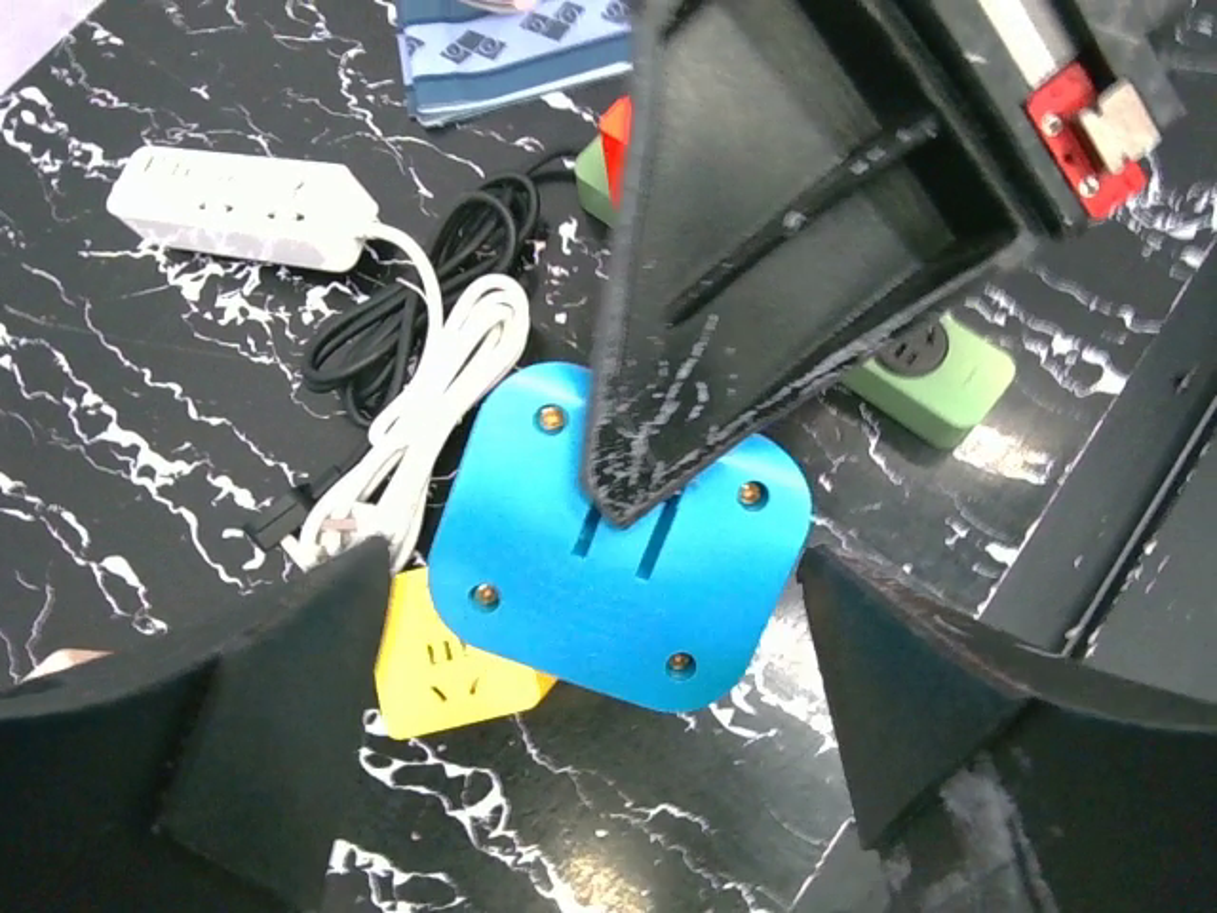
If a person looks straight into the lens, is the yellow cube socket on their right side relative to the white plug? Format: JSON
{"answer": "no"}
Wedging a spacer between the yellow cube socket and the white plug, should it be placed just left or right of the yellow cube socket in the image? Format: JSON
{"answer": "left"}
